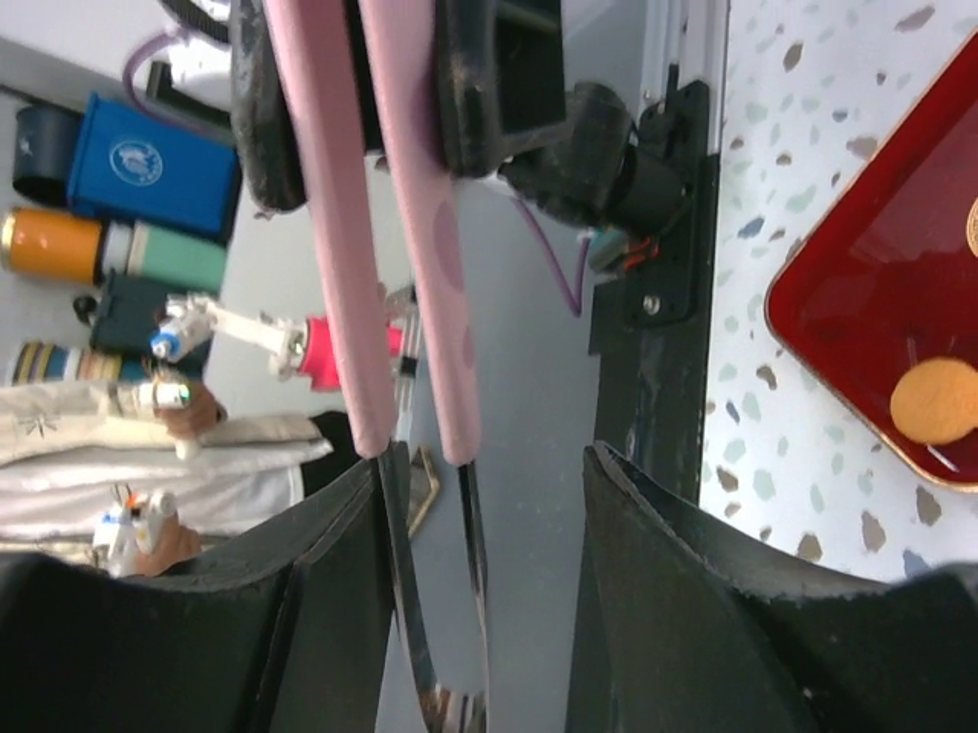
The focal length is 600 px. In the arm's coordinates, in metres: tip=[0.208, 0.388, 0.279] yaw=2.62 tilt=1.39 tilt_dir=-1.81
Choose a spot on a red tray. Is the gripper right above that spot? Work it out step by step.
Red tray: at (874, 298)
Spot straight below the gripper: (963, 517)
Error right in the picture ≈ -0.014 m
Error up in the picture ≈ 0.123 m
Picture right, in the arm's axes = (cos(yaw), sin(yaw)) = (cos(2.62), sin(2.62)) = (-0.867, 0.498)
Picture up, in the arm's axes = (-sin(yaw), cos(yaw)) = (-0.498, -0.867)
Move = error right · picture right + error up · picture up = -0.014 · (-0.867, 0.498) + 0.123 · (-0.498, -0.867) = (-0.049, -0.114) m
Goal = tip + move = (0.208, 0.388) + (-0.049, -0.114) = (0.159, 0.274) m
Distance to move = √((-0.049)² + (-0.114)²) = 0.124 m
Lined up (within 0.02 m)? 0.124 ≥ 0.02, so no
